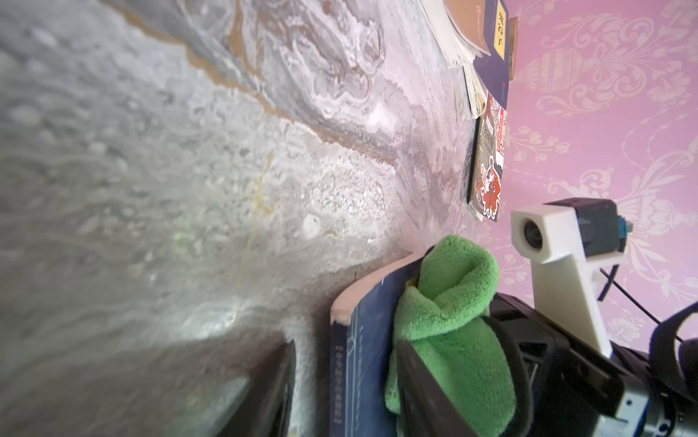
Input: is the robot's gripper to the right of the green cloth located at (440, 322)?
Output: no
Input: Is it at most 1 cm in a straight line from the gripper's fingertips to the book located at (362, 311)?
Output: no
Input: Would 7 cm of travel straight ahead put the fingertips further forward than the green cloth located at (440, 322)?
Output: yes
